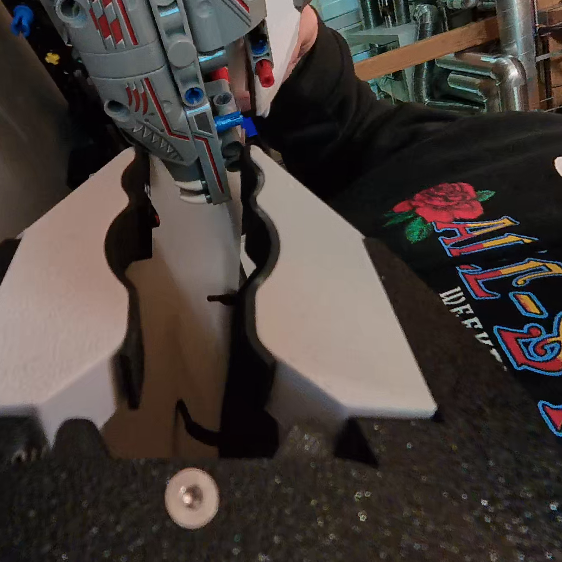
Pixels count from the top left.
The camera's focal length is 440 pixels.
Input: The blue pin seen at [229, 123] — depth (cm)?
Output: Somewhere near 12.2 centimeters.
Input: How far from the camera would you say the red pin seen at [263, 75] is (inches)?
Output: Its depth is about 5.7 inches.
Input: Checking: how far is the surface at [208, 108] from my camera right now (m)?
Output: Estimated at 0.114 meters.
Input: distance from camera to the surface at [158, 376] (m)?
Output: It's roughly 0.206 meters from the lens.
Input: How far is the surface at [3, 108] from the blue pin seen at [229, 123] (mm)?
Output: Best guess: 76 millimeters.
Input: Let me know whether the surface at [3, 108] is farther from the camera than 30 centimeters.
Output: Nope.
